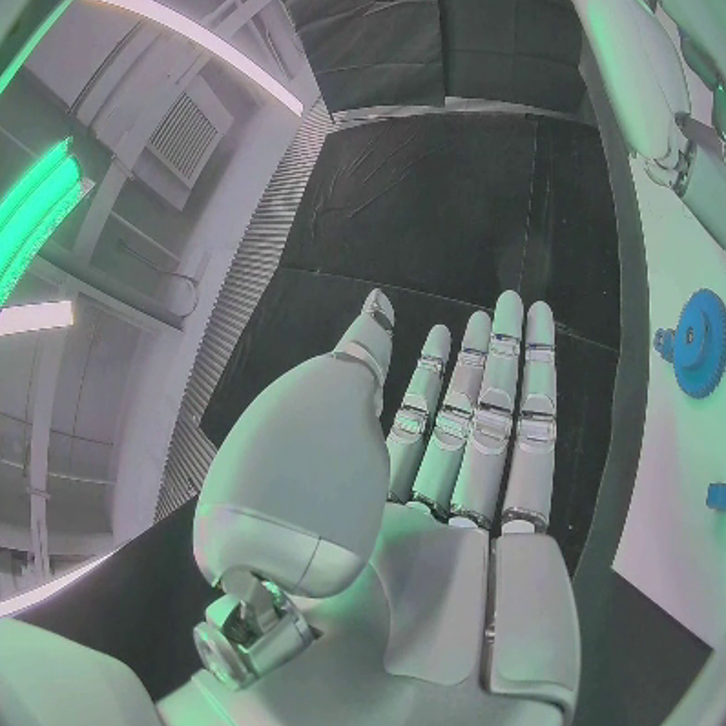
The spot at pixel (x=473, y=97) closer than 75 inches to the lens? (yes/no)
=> yes
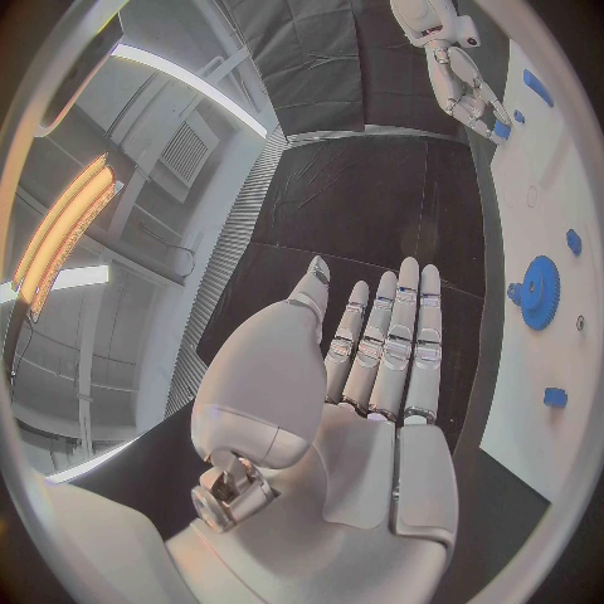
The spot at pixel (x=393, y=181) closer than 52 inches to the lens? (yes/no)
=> yes
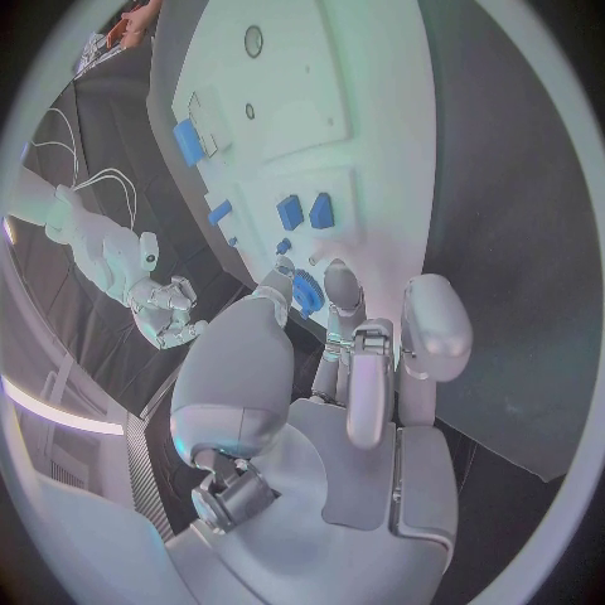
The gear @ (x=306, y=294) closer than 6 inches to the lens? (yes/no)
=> no
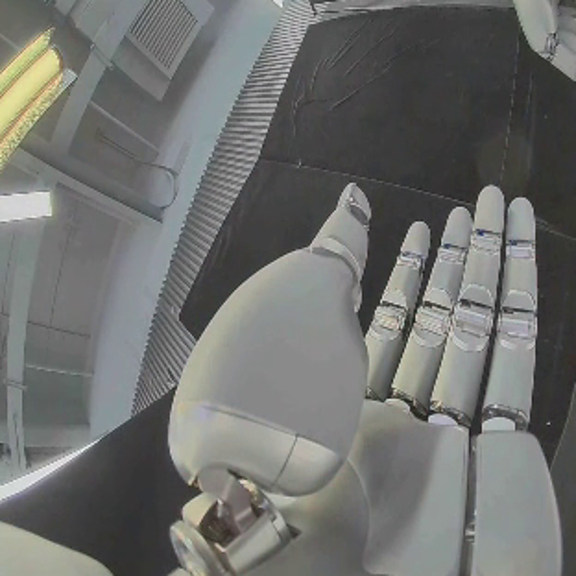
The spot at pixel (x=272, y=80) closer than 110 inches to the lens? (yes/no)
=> yes
